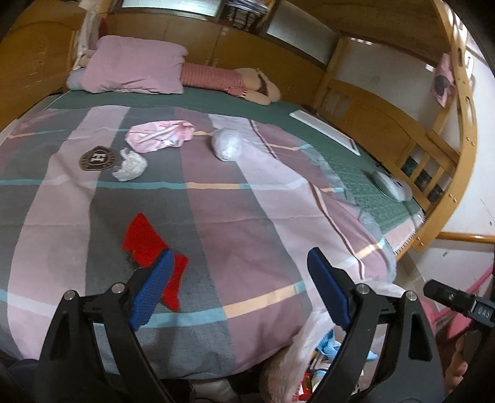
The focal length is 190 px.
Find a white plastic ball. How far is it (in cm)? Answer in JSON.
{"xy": [227, 144], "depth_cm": 38.0}
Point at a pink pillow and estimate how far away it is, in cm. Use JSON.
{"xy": [136, 70], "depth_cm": 58.8}
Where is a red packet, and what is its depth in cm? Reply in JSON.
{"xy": [145, 239], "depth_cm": 16.8}
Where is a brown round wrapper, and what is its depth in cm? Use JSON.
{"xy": [97, 158], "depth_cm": 27.7}
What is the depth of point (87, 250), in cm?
16.5
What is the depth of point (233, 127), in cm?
56.9
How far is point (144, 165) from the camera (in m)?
0.290
